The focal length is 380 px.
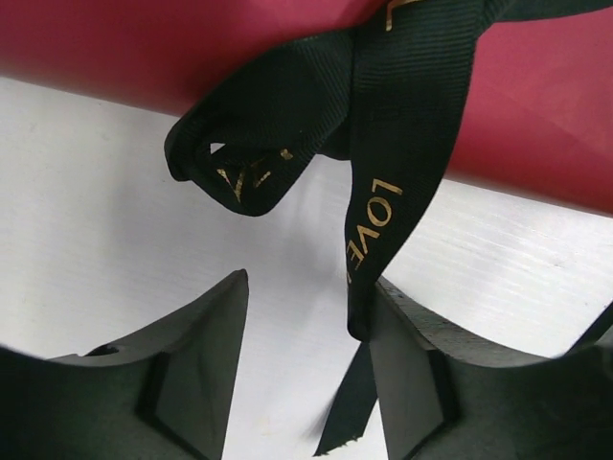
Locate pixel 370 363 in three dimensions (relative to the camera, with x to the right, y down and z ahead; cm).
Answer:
(3.3, 6.8, 20.1)

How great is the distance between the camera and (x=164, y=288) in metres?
0.17

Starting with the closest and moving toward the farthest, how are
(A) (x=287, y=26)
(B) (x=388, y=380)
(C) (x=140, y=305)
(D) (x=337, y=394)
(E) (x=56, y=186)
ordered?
(A) (x=287, y=26), (B) (x=388, y=380), (E) (x=56, y=186), (C) (x=140, y=305), (D) (x=337, y=394)

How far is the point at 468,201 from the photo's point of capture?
0.16m

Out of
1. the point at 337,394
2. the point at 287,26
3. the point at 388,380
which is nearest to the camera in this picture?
the point at 287,26

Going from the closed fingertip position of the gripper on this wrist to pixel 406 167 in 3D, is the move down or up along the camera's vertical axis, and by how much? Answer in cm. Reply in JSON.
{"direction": "up", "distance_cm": 3.5}

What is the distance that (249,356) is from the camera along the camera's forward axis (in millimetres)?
193

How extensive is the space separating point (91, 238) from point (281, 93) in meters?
0.12

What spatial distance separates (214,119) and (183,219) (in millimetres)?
79

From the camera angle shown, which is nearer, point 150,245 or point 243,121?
point 243,121

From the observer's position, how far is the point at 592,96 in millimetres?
104

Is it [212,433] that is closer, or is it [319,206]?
[212,433]

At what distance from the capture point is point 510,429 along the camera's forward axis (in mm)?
47

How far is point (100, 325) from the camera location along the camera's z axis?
0.18 m

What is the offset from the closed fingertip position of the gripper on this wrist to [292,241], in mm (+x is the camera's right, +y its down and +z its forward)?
(-5, -14, 15)

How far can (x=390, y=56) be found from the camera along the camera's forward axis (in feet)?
0.25

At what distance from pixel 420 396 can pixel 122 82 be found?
94mm

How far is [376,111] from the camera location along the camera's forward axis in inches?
3.30

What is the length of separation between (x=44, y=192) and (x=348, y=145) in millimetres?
125

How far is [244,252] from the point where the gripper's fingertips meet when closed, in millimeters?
32

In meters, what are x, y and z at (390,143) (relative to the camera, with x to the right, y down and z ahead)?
(0.020, -0.022, 0.091)

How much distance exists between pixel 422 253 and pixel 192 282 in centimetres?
10.6

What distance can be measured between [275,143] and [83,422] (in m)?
0.06

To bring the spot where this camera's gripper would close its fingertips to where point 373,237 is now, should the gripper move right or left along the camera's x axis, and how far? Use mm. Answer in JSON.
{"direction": "right", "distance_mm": 22}

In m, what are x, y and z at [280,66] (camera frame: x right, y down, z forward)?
(-0.006, -0.035, 0.077)

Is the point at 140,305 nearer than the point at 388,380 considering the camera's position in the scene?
No

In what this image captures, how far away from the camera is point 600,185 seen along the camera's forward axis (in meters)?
0.13
